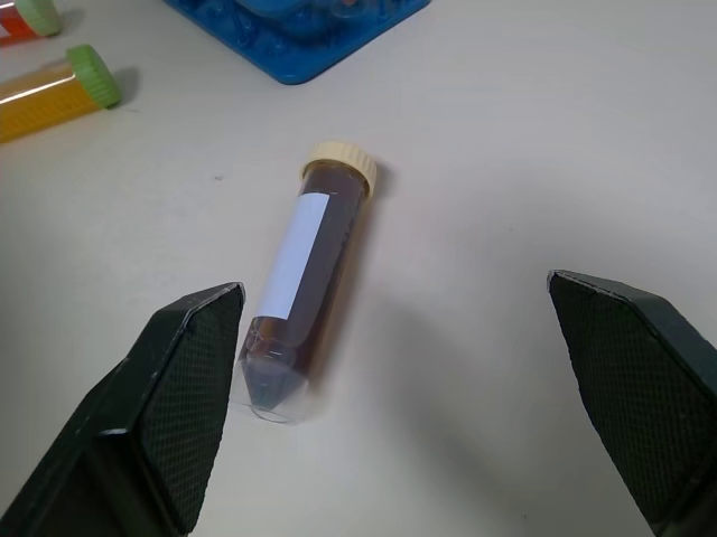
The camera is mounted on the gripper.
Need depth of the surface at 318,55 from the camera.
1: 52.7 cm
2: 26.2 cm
2
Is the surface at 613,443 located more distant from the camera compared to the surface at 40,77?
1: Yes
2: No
2
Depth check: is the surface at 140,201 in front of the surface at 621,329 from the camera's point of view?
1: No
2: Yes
1
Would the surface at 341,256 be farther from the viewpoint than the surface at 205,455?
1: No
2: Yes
2
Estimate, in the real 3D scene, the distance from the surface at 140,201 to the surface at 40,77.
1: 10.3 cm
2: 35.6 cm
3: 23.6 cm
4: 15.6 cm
1
